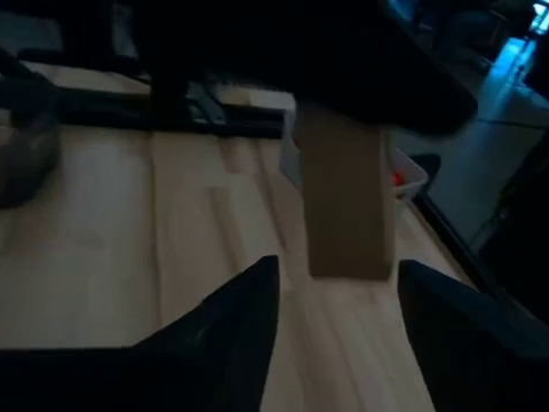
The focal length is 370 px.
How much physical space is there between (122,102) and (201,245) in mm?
298

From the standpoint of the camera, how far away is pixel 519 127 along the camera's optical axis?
12.150 ft

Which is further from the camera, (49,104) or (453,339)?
(49,104)

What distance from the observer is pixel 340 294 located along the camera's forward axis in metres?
0.412

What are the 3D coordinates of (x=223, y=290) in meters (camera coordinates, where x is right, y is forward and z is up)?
(-0.011, 0.084, -0.019)

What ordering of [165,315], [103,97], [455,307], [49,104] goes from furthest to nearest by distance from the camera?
[103,97], [49,104], [165,315], [455,307]

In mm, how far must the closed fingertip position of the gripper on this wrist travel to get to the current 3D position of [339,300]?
314

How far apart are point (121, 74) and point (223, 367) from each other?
0.715 m

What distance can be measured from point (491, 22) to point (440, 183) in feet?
10.985

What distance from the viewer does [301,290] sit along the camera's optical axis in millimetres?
405

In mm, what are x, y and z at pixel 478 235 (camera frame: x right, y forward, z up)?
(1050, 1816, -150)

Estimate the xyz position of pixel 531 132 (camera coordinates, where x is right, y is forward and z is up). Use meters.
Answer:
(2.689, 3.640, 0.774)

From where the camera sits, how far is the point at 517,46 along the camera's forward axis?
13.374 ft

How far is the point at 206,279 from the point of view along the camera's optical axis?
0.392m

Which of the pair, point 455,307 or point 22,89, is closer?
point 455,307

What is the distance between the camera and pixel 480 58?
4.640 metres

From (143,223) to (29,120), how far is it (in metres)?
0.168

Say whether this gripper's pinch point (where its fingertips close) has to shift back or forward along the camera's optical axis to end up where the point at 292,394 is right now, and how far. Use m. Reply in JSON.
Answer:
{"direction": "forward", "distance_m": 0.209}

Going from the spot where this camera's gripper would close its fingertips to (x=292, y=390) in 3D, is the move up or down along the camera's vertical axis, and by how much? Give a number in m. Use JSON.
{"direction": "down", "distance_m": 0.141}

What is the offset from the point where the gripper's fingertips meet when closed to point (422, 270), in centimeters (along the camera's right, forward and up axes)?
(1.8, -1.5, 0.2)

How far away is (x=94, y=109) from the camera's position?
0.550 m

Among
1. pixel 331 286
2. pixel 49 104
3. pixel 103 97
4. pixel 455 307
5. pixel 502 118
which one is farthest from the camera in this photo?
pixel 502 118

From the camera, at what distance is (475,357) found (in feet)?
0.217

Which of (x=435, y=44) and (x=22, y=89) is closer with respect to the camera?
(x=22, y=89)

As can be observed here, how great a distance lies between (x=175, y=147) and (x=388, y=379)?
41.7cm

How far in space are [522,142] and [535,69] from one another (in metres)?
1.082

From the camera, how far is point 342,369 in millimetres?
344
